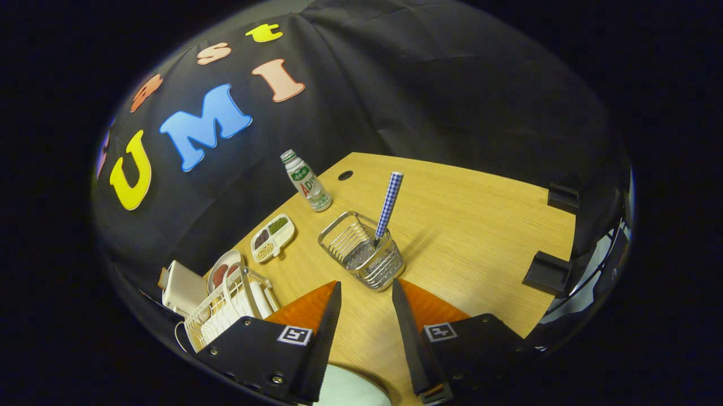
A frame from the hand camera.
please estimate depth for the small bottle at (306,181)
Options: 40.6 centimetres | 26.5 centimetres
40.6 centimetres

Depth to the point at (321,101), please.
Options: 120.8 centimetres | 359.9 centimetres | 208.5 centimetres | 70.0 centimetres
70.0 centimetres

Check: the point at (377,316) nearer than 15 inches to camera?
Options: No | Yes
Yes

